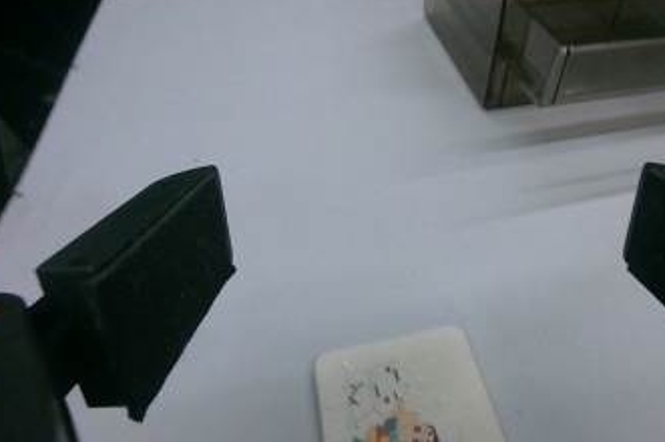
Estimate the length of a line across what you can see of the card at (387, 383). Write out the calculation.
Actual span ≈ 6.0 cm
Edge pixels: (316, 383), (483, 383)
Span in the image = 483 - 316 = 167 px
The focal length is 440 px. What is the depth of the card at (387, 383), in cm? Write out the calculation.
Depth = focal length · actual span / span in the image = 440 · 6.0 / 167 = 15.8 cm
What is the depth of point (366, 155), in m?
0.241
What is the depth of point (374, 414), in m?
0.150
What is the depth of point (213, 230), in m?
0.086
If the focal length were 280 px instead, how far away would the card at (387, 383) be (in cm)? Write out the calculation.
Depth = focal length · actual span / span in the image = 280 · 6.0 / 167 = 10.1 cm
